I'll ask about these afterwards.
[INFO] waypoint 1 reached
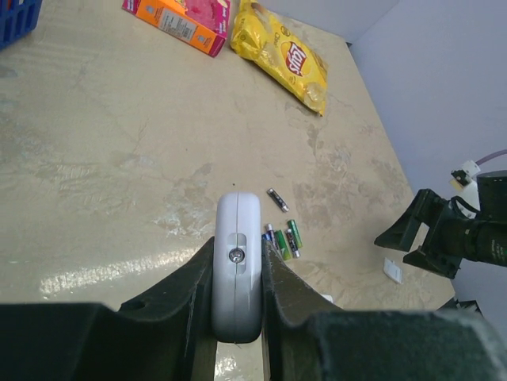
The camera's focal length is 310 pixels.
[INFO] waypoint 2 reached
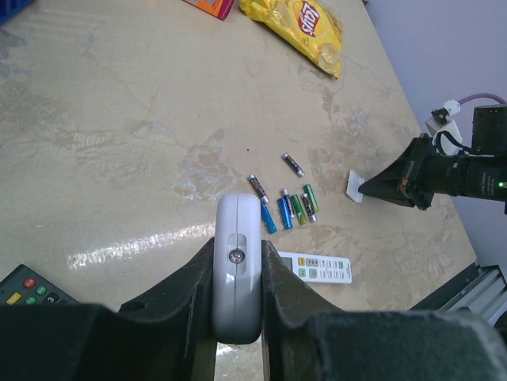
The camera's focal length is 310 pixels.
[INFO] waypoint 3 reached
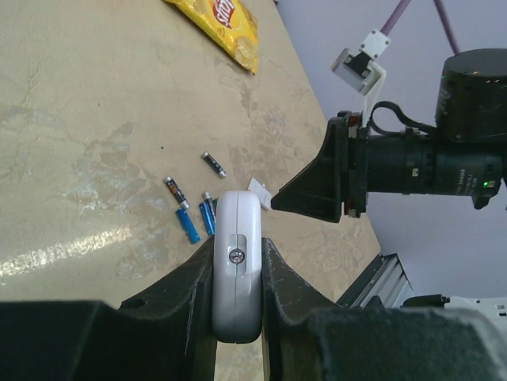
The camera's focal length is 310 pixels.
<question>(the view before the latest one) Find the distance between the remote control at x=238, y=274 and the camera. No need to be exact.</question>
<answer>101 millimeters</answer>
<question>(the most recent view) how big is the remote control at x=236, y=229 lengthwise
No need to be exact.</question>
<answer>52 millimeters</answer>
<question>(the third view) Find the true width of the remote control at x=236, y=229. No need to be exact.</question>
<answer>16 millimeters</answer>
